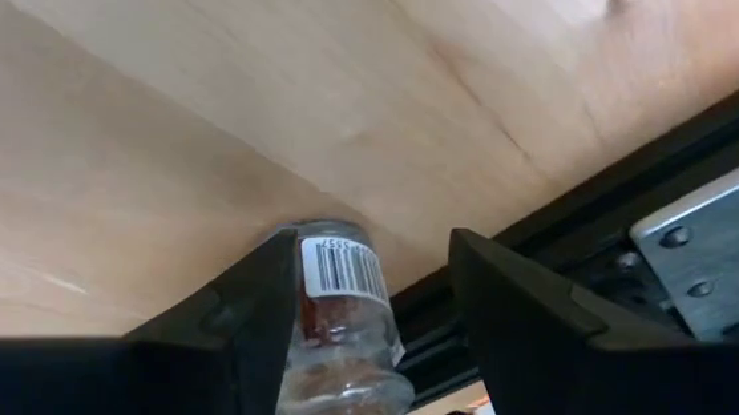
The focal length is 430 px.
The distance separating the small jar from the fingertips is 3.3 cm.
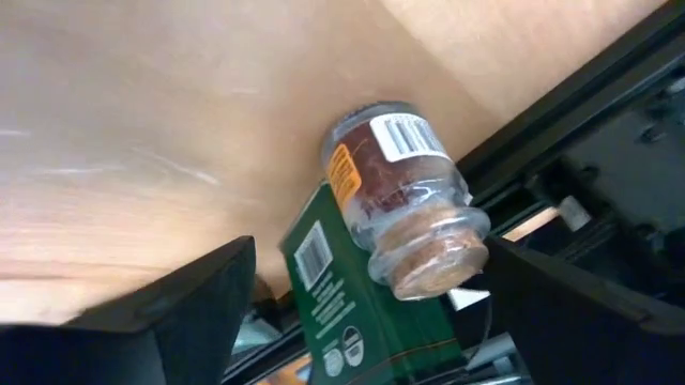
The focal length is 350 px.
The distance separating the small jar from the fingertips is 2.3 cm.
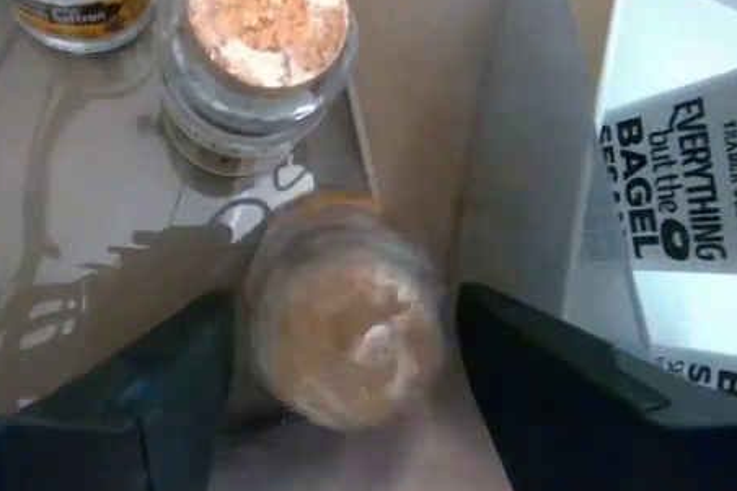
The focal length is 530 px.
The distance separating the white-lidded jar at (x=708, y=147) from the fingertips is 8.2 cm.
